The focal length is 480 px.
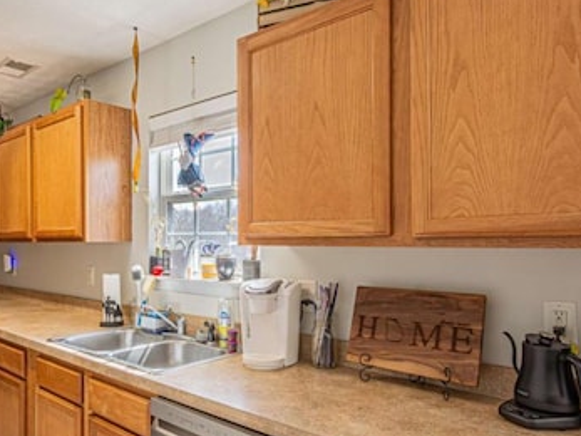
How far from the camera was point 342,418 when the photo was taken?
1284 millimetres

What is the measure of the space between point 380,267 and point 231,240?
2.70 feet

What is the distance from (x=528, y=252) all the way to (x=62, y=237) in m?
2.27

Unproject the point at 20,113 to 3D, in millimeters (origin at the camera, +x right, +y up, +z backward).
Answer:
(-2213, 861, -3683)

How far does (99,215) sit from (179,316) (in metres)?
0.75

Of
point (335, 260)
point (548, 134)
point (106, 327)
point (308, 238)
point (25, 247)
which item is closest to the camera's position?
point (548, 134)

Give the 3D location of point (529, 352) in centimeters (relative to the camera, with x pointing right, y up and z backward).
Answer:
(60, -35, -135)

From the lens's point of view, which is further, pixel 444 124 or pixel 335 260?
pixel 335 260

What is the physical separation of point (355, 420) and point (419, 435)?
158 mm

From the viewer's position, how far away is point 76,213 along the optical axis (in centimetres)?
252

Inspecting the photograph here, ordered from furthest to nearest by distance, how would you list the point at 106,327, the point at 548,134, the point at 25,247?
the point at 25,247
the point at 106,327
the point at 548,134

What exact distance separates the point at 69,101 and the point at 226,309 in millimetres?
2069

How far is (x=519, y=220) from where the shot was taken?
126 centimetres

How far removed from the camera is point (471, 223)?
1.33m

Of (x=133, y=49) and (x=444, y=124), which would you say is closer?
(x=444, y=124)

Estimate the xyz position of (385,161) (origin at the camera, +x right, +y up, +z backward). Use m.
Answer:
(0.26, 0.15, -1.47)

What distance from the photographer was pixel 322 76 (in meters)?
1.61

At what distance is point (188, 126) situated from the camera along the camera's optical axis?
2.46 metres

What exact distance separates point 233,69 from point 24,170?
162cm

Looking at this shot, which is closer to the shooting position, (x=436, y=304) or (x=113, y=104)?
(x=436, y=304)

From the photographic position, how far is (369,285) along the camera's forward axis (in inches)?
71.7

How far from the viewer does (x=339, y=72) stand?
1.57 meters

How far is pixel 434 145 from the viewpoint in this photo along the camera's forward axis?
4.56ft
